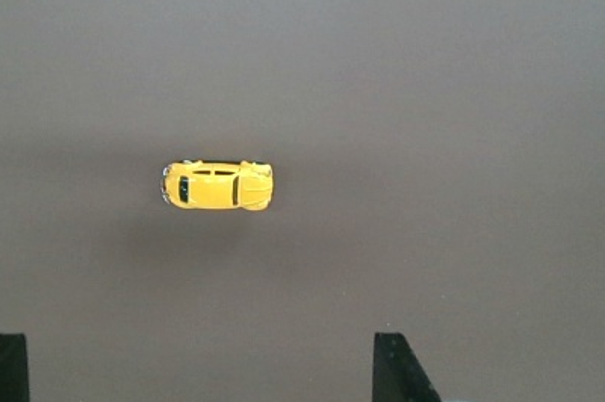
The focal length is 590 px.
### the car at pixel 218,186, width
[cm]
4.5

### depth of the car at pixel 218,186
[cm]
56.2

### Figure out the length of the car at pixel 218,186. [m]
0.108

